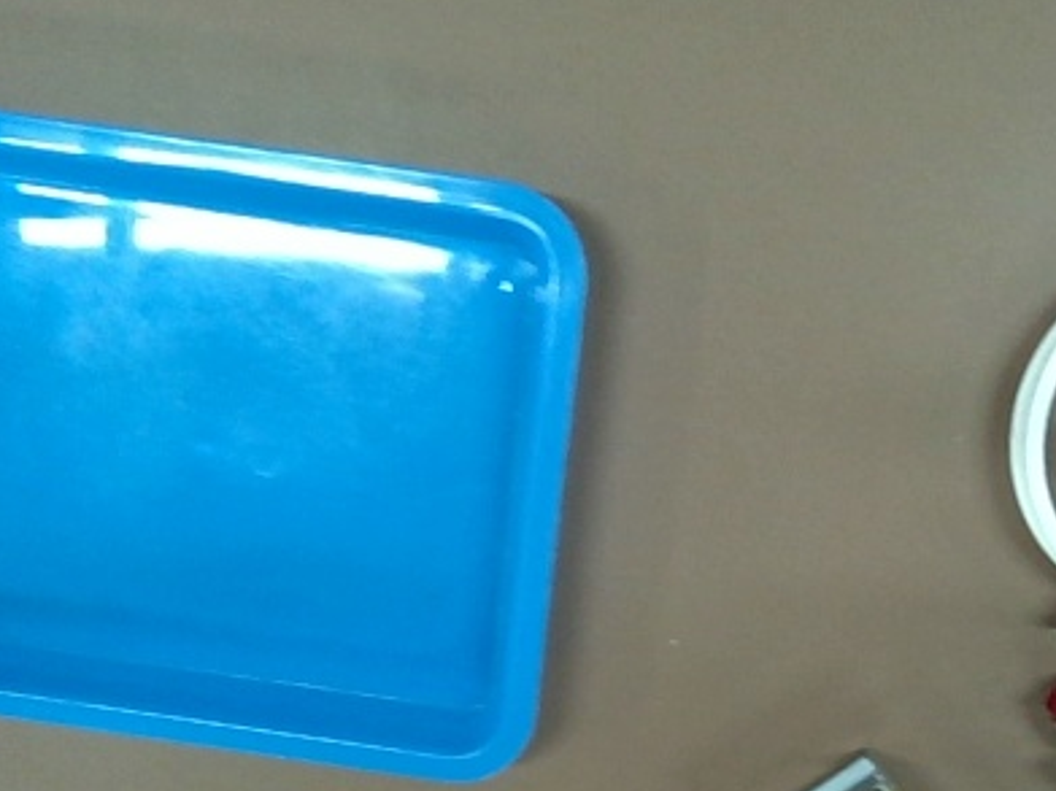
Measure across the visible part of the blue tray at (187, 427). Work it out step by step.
Real size ~ 26.2 cm
Edge pixels: (126, 730), (209, 144)
Apparent size = sqrt((209 - 126)**2 + (730 - 144)**2) = 592 px
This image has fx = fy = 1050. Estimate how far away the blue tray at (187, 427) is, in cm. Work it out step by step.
Distance from the camera = focal length * real size / apparent size = 1050 * 26.2 / 592 = 46.5 cm
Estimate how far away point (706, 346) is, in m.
0.464
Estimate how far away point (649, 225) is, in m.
0.453
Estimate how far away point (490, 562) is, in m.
0.487
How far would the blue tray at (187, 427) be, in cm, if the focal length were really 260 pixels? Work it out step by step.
Distance from the camera = focal length * real size / apparent size = 260 * 26.2 / 592 = 11.5 cm
